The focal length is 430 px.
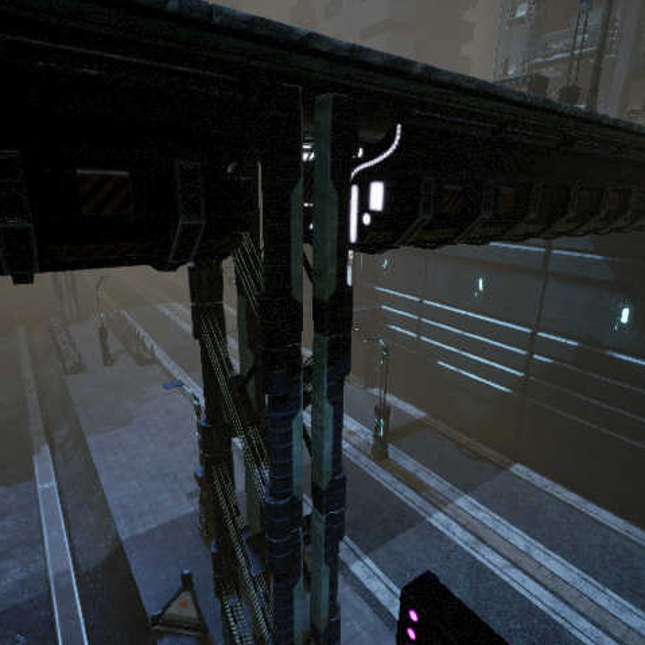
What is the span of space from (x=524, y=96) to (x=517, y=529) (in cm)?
1435

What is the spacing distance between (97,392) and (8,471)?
19.2ft

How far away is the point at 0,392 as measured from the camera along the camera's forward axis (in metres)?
26.7

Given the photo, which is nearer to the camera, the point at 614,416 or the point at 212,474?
the point at 212,474

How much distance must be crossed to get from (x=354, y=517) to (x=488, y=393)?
321 inches

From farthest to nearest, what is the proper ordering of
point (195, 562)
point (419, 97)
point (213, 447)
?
point (195, 562) > point (213, 447) > point (419, 97)

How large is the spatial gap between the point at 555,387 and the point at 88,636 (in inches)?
667

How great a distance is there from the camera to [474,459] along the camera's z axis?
18359mm

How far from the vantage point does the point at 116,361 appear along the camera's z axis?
28.7 m

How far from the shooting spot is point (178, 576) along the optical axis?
12779 millimetres

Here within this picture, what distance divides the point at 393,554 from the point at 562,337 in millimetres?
9933

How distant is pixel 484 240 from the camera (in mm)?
7979

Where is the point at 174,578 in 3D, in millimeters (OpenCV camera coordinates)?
(-4334, 7562, 12736)

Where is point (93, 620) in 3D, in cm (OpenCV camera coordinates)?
(-660, 864, 1259)

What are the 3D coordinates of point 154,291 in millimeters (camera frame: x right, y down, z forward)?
(-18265, -3287, 48039)

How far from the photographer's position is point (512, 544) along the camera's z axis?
1388 centimetres

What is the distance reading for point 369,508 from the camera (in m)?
15.5

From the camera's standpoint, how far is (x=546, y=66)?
26.1m

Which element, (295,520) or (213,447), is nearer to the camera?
(295,520)

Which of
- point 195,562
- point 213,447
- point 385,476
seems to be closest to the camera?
point 213,447

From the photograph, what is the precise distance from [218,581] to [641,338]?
47.3 feet

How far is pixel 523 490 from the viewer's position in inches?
646
